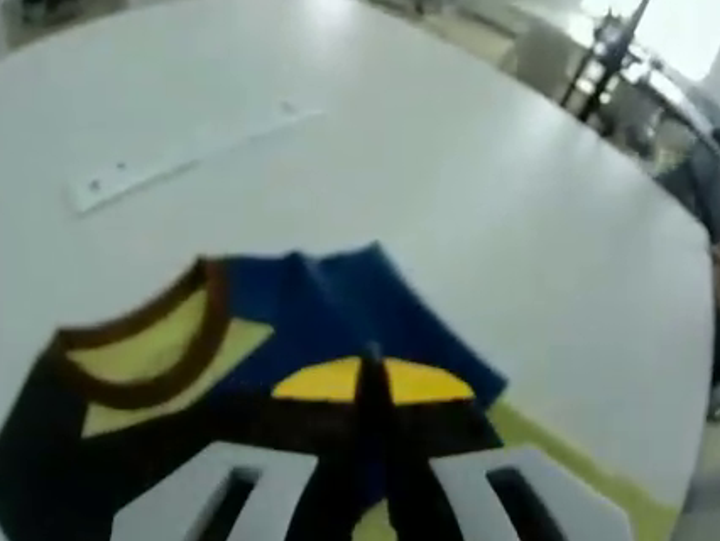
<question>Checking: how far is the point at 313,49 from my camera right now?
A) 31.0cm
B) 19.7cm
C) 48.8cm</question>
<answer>C</answer>
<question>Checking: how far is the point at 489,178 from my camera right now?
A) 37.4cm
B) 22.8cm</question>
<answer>A</answer>
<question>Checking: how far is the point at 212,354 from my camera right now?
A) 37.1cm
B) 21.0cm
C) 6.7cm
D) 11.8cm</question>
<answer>B</answer>
